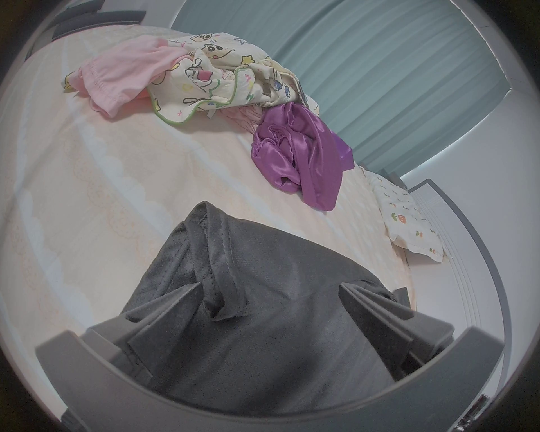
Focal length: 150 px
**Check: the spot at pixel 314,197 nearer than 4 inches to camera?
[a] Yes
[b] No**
[b]

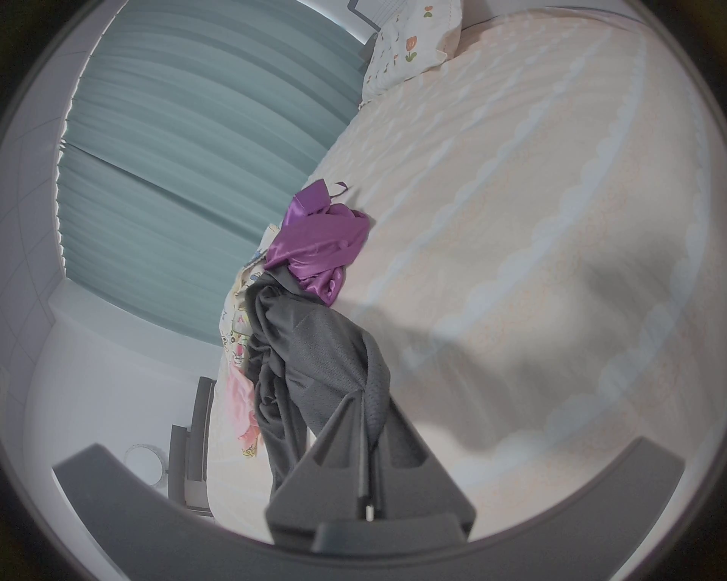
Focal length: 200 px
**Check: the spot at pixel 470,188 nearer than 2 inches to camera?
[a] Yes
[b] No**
[b]

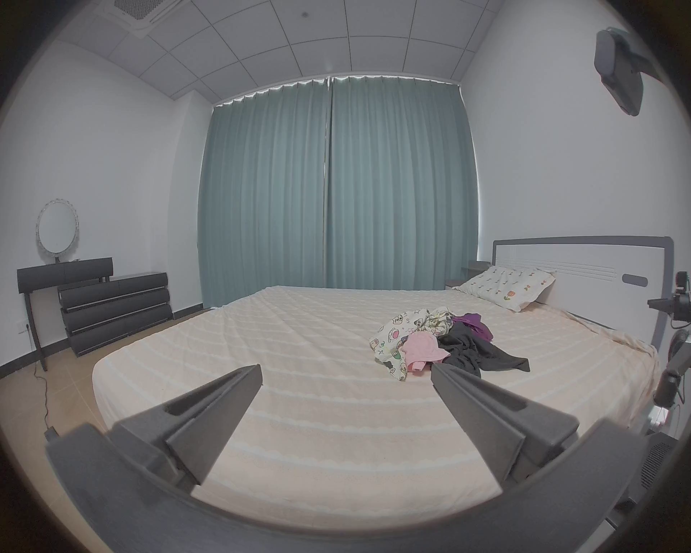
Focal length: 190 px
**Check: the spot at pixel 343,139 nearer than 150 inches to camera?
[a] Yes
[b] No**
[a]

